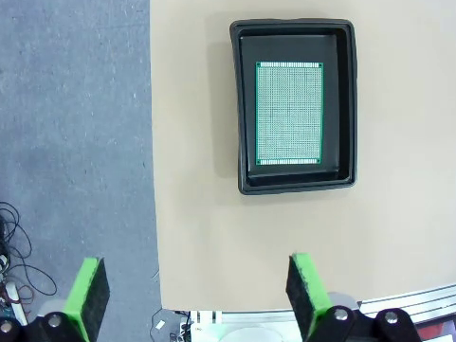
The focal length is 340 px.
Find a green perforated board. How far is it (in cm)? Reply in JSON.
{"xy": [288, 86], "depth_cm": 37.7}
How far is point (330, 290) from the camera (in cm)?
43.7
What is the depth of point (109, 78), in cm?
125.3
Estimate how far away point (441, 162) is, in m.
0.390
